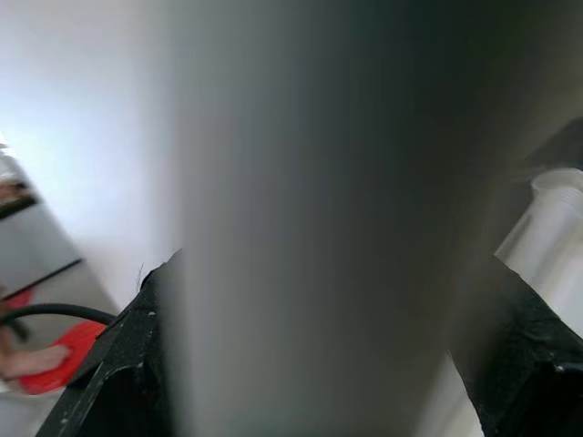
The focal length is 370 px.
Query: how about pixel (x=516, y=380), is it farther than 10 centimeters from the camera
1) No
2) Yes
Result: 1
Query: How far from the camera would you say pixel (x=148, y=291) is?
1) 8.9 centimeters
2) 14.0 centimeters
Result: 1
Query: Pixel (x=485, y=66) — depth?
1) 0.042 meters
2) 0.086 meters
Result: 2
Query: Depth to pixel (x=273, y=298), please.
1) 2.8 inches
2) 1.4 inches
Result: 1
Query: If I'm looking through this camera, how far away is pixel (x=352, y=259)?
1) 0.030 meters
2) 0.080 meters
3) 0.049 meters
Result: 2
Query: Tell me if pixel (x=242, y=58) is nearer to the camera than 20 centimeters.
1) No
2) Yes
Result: 2
